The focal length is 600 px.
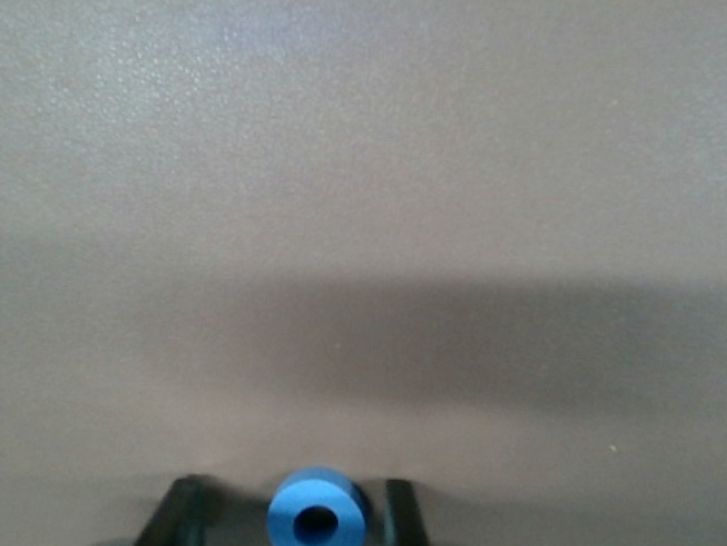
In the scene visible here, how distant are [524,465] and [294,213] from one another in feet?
0.28

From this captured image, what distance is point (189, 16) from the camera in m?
0.14

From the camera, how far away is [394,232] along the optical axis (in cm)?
14.6

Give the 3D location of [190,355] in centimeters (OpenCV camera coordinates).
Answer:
(-4.4, 2.1, 14.9)

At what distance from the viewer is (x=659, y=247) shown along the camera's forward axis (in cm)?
14.6

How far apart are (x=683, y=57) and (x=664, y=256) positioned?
4.6cm

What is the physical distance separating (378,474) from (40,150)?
0.385ft

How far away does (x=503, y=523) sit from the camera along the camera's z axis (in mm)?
153

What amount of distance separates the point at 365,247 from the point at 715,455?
102 mm

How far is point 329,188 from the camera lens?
14.5 centimetres

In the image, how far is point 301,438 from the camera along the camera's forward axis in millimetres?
151

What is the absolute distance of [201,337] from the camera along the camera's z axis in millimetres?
149

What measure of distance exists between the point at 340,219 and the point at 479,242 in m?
0.03

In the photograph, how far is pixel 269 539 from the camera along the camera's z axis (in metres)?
0.15

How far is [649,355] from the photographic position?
148 mm

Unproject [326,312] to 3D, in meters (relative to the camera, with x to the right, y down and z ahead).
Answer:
(-0.009, 0.010, 0.148)

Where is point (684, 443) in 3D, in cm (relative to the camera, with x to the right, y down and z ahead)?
(8.0, 4.3, 15.1)

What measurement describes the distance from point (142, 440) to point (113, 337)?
0.093ft
